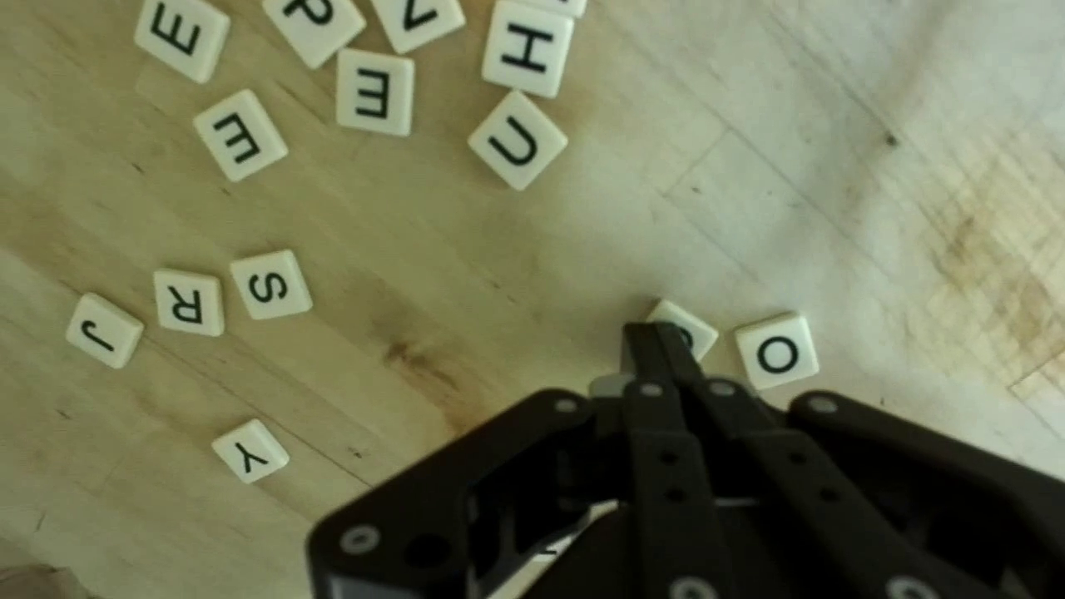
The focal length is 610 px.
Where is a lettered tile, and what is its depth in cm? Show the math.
Pixel: (516, 140)
Edge pixels: (490, 114), (545, 167)
Size in the image = sqrt((545 - 490)^2 + (167 - 114)^2) = 76 px
Actual size: about 1.9 cm
Distance = focal length * actual size / size in the image = 610 * 1.9 / 76 = 15.2 cm
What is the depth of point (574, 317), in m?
0.175
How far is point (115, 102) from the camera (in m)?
0.164
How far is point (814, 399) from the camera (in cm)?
12.2
